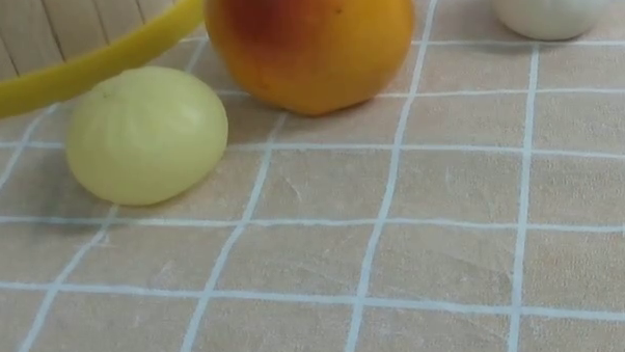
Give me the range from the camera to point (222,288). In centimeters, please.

30.5 cm

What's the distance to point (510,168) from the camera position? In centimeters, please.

33.0 cm

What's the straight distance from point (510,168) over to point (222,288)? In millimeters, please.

108 mm

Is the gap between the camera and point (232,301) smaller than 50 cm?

yes

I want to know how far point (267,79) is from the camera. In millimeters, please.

351 mm

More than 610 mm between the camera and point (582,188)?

no

